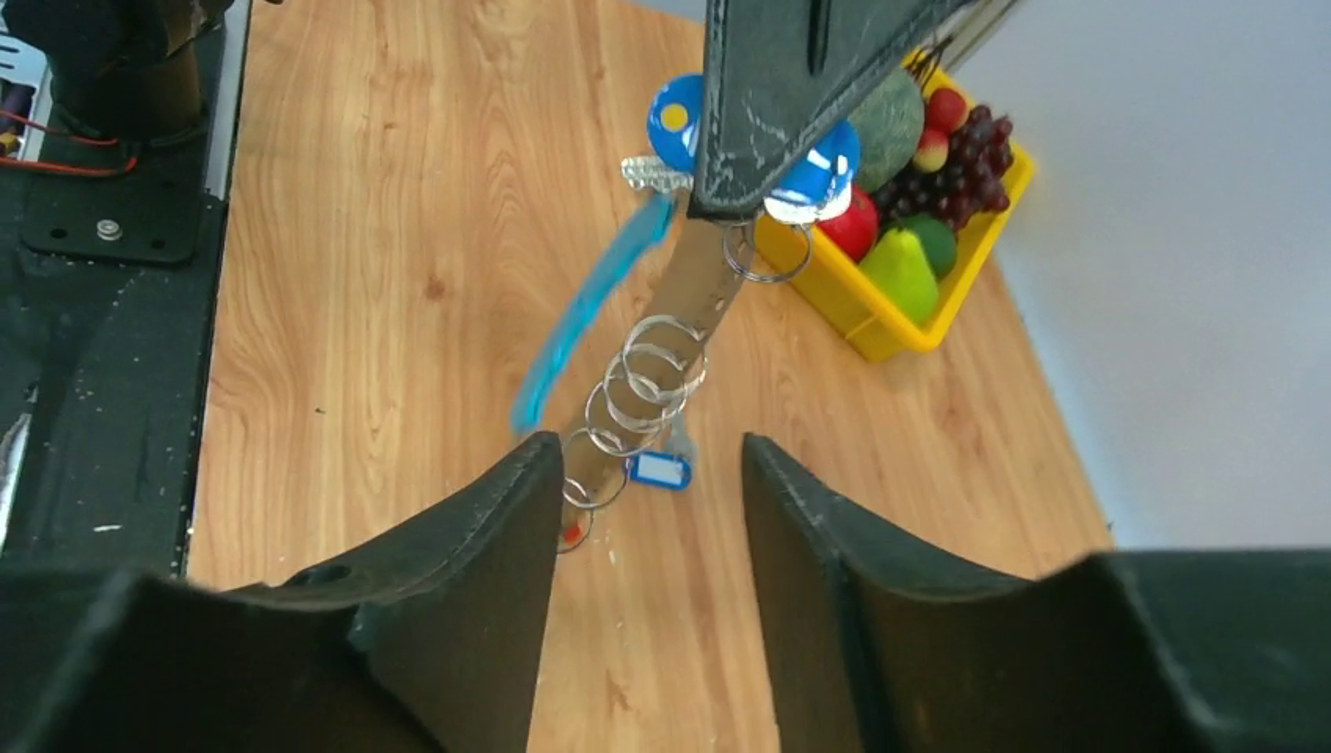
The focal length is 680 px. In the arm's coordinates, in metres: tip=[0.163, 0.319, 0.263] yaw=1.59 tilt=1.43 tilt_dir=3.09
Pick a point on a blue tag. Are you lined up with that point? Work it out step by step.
Blue tag: pixel (660, 472)
Going straight down, the gripper lands at: (428, 630)
Gap right in the picture: about 0.126 m
Gap up in the picture: about 0.105 m
Picture right, in the arm's axes = (cos(yaw), sin(yaw)) = (cos(1.59), sin(1.59)) = (-0.019, 1.000)
Picture up, in the arm's axes = (-sin(yaw), cos(yaw)) = (-1.000, -0.019)
Move = gap right * picture right + gap up * picture up = 0.126 * (-0.019, 1.000) + 0.105 * (-1.000, -0.019) = (-0.107, 0.124) m
New position = tip + move = (0.163, 0.319) + (-0.107, 0.124) = (0.056, 0.443) m
Distance to move = sqrt((-0.107)^2 + 0.124^2) = 0.164 m
Lined up (within 0.02 m)? 0.164 >= 0.02, so no
